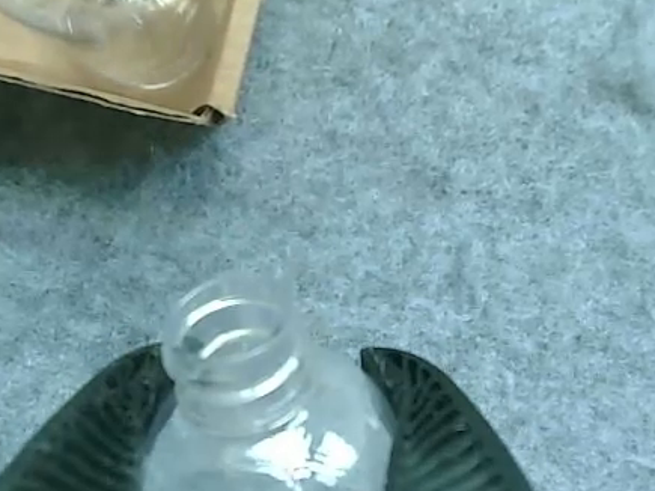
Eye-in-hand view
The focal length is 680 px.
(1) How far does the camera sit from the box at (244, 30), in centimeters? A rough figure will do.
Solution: Depth: 15 centimeters.
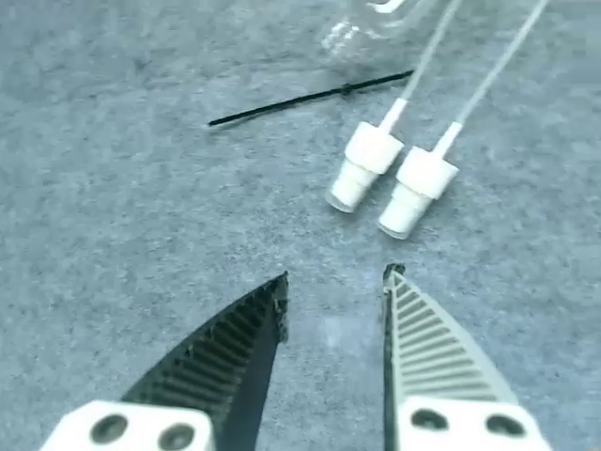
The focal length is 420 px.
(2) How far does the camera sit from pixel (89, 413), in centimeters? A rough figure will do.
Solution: Depth: 8 centimeters.
